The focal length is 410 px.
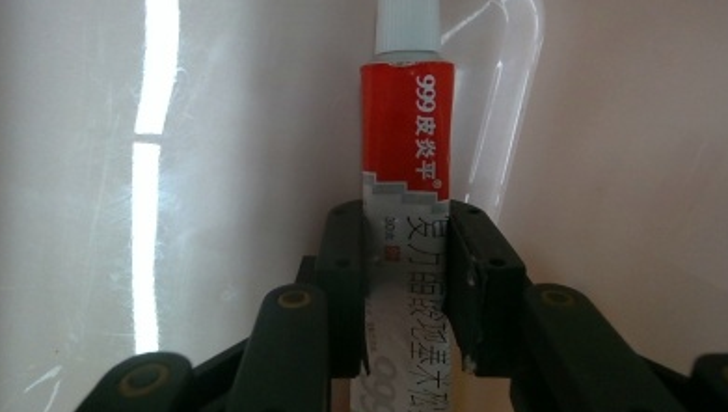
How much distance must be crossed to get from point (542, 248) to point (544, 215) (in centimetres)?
1.1

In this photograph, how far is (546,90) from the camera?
11.5 cm

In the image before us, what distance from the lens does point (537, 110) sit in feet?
0.38

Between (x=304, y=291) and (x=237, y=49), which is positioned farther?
(x=237, y=49)

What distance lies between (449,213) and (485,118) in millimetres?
37

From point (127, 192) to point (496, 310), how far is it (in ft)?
0.28

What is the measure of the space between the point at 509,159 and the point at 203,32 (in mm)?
89

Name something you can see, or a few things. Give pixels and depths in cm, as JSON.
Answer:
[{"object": "white screw cap", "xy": [408, 19], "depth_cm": 8.4}]

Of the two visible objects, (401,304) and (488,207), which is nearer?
(401,304)

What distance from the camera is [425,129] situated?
85mm

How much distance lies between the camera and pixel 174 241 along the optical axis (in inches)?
3.95

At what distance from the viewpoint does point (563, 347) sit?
5.9 cm

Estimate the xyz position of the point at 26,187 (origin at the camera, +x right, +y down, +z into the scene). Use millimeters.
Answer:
(-75, -4, 90)

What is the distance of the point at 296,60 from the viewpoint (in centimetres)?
10.0

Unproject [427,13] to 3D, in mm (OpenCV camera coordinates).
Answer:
(13, -40, 84)

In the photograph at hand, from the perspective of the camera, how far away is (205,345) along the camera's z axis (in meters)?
0.11

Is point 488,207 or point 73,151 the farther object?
point 488,207

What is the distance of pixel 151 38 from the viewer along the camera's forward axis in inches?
3.58
